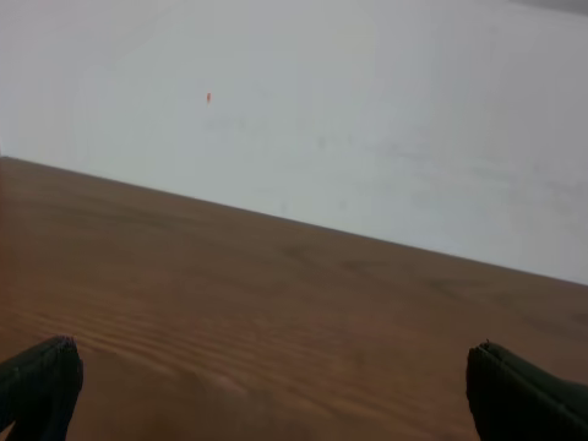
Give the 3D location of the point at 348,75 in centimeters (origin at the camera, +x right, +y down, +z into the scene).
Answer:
(7.4, -19.9, 54.8)

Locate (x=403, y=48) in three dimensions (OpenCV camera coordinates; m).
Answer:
(0.144, -0.227, 0.528)

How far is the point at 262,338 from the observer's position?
0.399 m

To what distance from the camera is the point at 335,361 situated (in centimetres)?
39.1

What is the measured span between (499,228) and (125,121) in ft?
1.976

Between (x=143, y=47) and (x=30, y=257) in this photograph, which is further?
(x=143, y=47)

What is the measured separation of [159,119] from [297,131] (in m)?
0.214

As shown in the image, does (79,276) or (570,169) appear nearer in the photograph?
(79,276)

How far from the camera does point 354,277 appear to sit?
0.538m

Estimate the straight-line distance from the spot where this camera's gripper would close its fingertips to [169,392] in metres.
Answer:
0.269

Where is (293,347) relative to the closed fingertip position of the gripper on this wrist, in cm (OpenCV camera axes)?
(0.4, 9.2, 30.2)

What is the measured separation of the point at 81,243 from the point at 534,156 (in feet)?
2.031

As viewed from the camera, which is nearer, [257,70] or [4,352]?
[4,352]

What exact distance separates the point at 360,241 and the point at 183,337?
1.125 feet

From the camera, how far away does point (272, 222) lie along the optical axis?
2.088 ft

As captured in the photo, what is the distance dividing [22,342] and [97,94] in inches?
16.16

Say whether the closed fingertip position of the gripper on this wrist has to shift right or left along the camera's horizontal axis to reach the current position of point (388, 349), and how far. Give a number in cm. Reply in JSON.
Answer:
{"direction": "right", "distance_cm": 10.4}

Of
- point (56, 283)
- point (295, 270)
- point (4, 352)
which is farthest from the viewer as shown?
point (295, 270)

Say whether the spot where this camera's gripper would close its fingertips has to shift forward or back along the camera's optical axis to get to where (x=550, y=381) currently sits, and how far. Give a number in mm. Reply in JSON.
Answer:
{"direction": "back", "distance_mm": 21}

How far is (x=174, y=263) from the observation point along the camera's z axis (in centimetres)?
48.5

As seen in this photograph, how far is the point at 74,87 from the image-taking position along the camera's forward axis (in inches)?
23.77

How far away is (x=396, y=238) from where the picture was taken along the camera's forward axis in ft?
2.113

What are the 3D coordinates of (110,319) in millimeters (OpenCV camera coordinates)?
(-180, 97, 381)

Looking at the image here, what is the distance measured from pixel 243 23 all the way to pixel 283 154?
189 mm

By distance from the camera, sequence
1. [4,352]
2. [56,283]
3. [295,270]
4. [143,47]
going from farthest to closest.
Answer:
[143,47], [295,270], [56,283], [4,352]

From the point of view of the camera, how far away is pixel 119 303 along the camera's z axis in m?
0.403

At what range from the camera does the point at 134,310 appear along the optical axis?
15.66 inches
